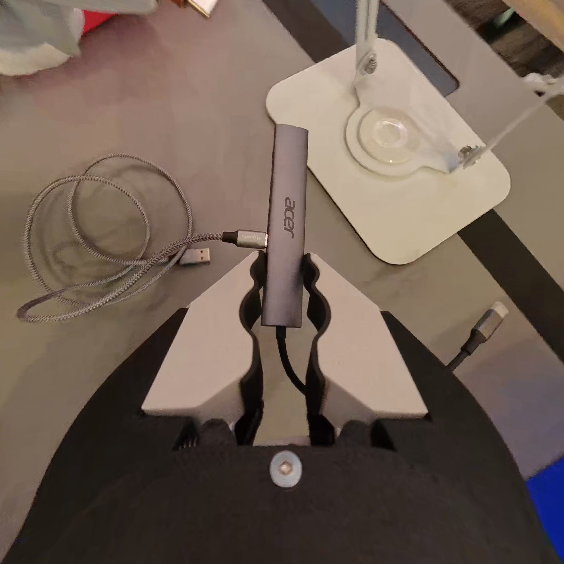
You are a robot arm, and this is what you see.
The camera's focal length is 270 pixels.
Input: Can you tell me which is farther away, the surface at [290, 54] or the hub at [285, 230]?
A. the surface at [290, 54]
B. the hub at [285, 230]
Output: A
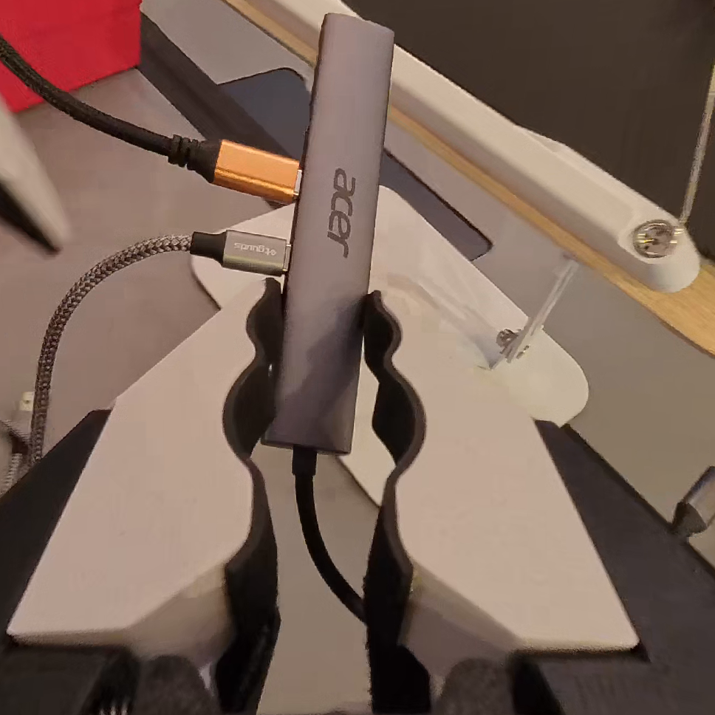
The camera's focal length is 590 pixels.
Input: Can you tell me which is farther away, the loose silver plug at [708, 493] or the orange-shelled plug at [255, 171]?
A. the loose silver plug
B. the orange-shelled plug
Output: A
